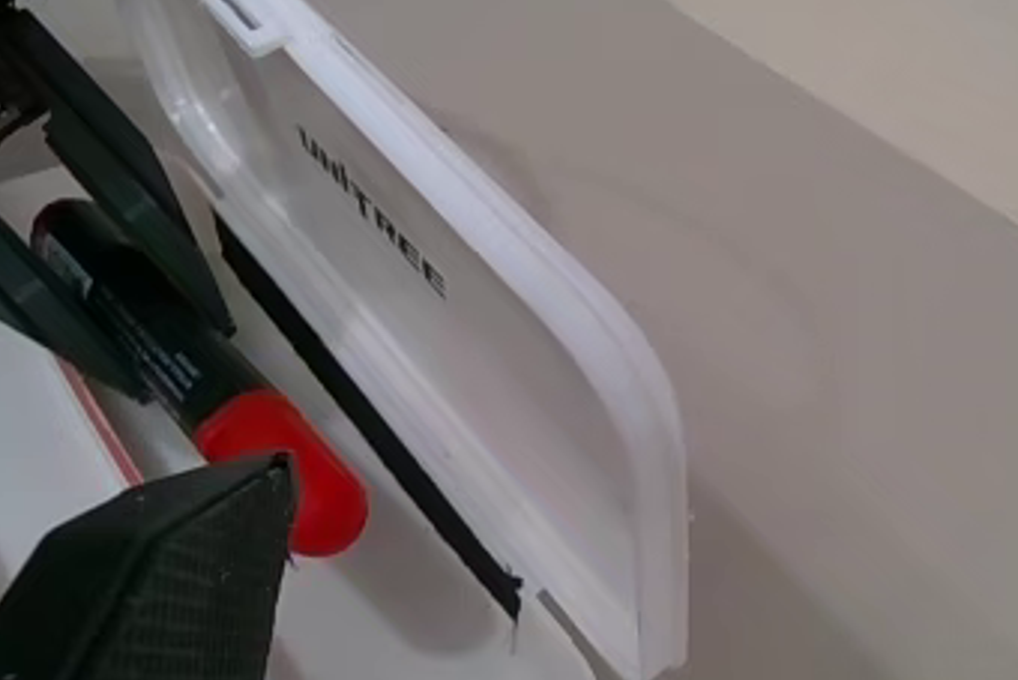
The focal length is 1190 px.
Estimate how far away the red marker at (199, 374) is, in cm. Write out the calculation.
True size ≈ 1.8 cm
Edge pixels: (166, 407), (230, 345)
Size in pixels = √((230 − 166)² + (407 − 345)²) = 89 px
Depth = focal length × true size / size in pixels = 1190 × 1.8 / 89 = 24.1 cm
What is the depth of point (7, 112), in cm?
22.3
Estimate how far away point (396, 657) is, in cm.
21.9
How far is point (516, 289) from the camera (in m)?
0.16
